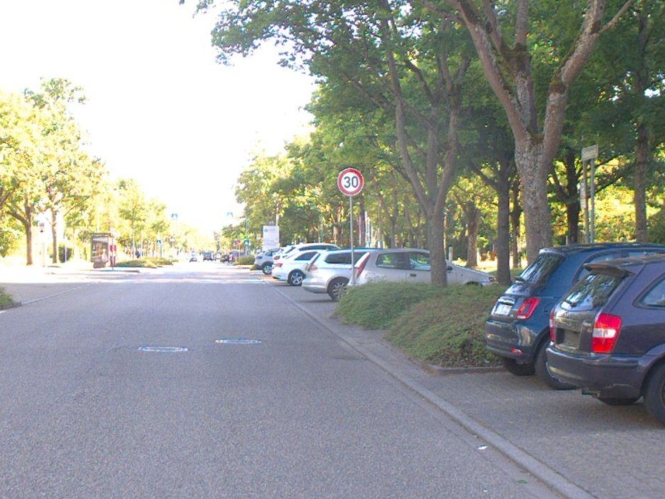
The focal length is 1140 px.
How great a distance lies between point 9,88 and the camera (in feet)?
197

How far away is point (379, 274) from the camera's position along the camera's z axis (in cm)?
2808

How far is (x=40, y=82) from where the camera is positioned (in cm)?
5886

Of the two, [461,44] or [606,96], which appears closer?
[461,44]

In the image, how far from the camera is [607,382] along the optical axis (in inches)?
389

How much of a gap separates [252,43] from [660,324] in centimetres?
1482

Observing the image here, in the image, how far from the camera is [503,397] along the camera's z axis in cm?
1195

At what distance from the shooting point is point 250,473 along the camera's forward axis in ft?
25.5

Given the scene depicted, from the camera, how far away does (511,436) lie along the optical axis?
952 cm

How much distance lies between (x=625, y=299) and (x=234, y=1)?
58.2 feet

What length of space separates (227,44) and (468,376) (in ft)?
39.4

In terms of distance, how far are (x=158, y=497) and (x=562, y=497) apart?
8.36 feet

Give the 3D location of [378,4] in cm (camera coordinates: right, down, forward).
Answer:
(92, -466, 2285)

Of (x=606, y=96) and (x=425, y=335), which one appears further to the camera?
(x=606, y=96)

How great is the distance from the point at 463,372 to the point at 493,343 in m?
0.93

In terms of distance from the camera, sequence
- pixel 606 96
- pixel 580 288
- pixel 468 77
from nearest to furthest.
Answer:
pixel 580 288 → pixel 606 96 → pixel 468 77

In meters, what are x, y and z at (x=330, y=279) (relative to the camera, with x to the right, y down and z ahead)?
(-0.07, 0.82, 32.86)

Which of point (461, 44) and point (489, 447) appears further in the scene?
point (461, 44)

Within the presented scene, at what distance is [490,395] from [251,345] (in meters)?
7.08

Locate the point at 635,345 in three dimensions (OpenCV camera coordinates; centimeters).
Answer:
(251, 76, 965)

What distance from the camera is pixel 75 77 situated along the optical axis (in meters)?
59.5

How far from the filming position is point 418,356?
15.7 metres

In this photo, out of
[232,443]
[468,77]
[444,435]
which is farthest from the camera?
[468,77]
